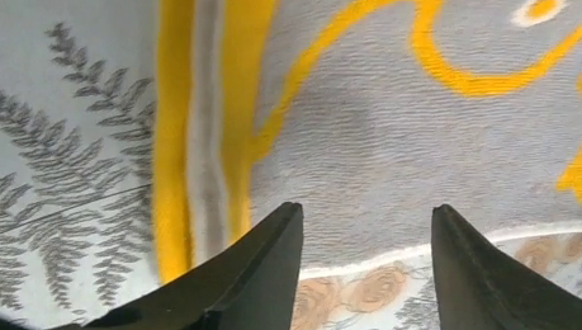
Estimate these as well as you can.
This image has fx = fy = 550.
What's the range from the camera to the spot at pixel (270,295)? Approximately 11 centimeters.
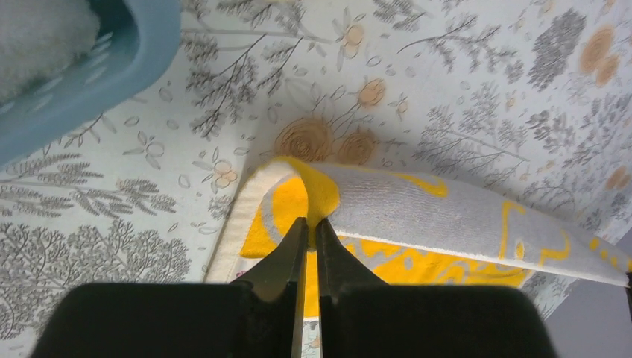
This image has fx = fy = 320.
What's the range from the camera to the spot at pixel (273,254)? Approximately 10 centimeters.
